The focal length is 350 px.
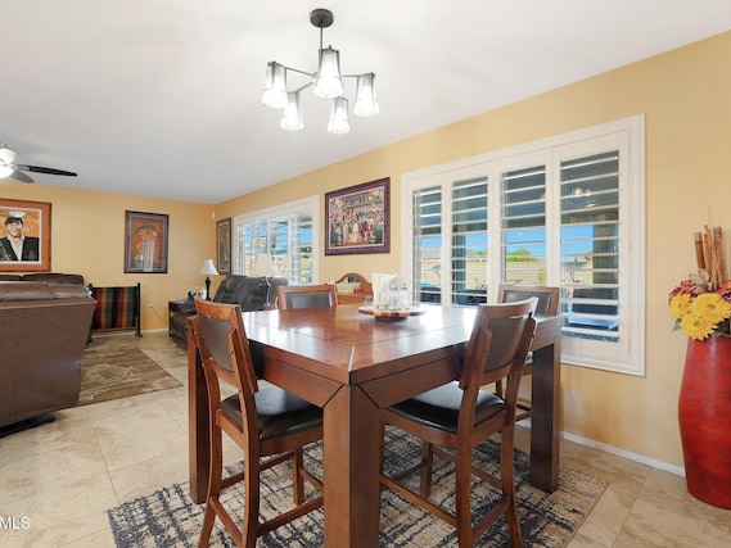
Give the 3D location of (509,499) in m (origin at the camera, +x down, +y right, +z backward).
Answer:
(0.86, 0.54, -1.37)

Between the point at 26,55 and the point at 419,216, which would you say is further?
the point at 419,216

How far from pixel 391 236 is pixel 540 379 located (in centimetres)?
201

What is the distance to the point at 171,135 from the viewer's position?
3.20 m

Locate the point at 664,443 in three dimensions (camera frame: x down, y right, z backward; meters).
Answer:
(0.97, 1.70, -2.11)

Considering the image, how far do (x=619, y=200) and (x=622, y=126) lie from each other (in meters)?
0.45

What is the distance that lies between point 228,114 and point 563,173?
8.34 ft

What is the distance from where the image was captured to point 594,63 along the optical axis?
2.21m

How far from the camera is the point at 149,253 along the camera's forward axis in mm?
6010

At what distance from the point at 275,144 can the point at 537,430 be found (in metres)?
3.21

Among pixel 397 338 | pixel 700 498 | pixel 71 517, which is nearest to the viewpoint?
pixel 397 338

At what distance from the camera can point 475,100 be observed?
2664 mm

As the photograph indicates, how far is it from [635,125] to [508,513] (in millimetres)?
2247

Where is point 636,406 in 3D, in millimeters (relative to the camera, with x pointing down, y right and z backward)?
(793, 1618, -2204)

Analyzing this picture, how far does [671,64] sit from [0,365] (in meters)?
4.32

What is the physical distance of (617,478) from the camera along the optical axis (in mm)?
1993

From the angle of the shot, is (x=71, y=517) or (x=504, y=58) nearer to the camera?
(x=71, y=517)

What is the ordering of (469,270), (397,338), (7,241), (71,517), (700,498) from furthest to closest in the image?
1. (7,241)
2. (469,270)
3. (700,498)
4. (71,517)
5. (397,338)

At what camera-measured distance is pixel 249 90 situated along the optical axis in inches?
95.2

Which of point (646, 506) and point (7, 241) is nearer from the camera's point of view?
point (646, 506)

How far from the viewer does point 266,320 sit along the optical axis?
1.65 meters

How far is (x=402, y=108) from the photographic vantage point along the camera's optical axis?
109 inches

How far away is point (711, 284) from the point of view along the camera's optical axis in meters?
1.83
